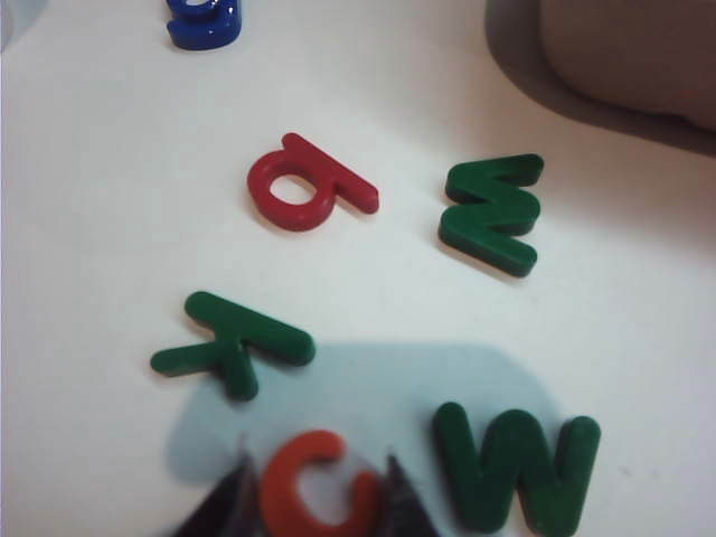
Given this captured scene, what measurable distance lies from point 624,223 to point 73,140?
0.493 feet

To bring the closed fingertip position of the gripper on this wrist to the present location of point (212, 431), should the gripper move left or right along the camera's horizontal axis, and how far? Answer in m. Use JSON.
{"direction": "left", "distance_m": 0.024}

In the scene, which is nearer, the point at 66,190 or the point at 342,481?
the point at 342,481

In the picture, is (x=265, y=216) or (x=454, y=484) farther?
(x=265, y=216)

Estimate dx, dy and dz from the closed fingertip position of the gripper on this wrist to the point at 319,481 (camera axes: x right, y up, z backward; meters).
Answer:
(0.000, -0.007, -0.010)

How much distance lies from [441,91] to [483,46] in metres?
0.02

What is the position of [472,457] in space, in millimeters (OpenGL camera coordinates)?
(21, -38, -101)

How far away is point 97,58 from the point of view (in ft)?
0.52

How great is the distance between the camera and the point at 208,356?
0.371 ft

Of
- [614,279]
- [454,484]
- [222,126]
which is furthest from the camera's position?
[222,126]

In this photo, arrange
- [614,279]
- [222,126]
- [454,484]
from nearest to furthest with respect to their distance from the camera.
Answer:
[454,484], [614,279], [222,126]

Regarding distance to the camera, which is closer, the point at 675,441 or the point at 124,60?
the point at 675,441

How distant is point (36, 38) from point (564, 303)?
177 mm

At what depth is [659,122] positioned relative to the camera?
0.14 meters

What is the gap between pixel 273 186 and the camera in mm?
135

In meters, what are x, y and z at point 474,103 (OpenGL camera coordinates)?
(0.031, 0.047, -0.145)

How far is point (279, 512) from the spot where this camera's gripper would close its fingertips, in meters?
0.01

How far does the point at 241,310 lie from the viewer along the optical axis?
0.381ft

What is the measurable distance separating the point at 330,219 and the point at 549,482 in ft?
0.25

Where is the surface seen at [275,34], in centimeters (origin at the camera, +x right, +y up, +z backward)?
(-2.8, 7.2, -15.9)

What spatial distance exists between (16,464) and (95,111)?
96 millimetres

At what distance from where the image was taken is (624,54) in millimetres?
117

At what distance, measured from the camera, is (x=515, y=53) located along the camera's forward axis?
15.3 cm

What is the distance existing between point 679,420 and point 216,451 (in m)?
0.10

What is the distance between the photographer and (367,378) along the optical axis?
0.375 ft

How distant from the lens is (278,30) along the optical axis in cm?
16.0
